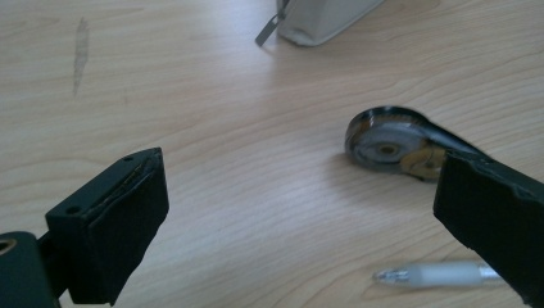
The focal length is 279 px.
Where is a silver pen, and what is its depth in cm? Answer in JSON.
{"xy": [435, 274], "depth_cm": 14.3}
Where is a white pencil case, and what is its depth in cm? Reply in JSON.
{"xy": [321, 20], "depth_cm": 22.3}
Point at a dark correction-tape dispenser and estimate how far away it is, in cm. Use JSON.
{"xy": [402, 145], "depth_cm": 14.7}
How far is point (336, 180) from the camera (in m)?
0.176
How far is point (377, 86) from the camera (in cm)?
22.0
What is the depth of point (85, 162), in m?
0.172
